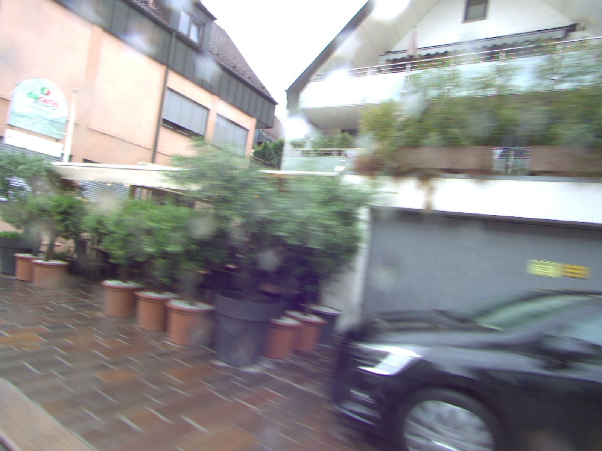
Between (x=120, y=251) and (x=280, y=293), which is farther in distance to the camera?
(x=280, y=293)

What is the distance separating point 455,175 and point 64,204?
21.2 ft

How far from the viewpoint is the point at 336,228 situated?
3.94 meters

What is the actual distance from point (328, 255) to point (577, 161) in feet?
11.0

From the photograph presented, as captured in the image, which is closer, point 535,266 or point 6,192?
point 535,266

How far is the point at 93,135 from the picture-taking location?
12077 millimetres

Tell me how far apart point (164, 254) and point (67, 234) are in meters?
3.94

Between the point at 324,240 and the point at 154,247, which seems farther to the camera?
the point at 154,247

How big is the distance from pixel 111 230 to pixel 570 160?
6.05 meters

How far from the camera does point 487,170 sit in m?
5.44

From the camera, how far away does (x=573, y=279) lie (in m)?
4.96

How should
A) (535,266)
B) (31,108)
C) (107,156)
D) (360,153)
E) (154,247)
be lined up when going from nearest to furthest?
(154,247), (535,266), (360,153), (31,108), (107,156)

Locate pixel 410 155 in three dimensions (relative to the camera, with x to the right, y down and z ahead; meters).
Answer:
(1.72, -1.05, 5.96)

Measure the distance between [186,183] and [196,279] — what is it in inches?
60.1

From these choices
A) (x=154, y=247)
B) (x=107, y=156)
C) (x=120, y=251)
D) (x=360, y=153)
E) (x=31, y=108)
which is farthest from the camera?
(x=107, y=156)

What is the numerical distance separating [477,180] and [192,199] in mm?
4028

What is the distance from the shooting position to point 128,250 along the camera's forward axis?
4.68m

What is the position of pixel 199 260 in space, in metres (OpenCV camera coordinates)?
(-1.17, 0.39, 4.22)

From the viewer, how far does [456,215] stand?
5762 millimetres

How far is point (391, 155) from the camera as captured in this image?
20.2 ft

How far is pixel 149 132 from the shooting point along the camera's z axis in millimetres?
13951

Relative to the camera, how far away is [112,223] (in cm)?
469

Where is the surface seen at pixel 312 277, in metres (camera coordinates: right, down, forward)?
(0.14, 0.64, 4.70)
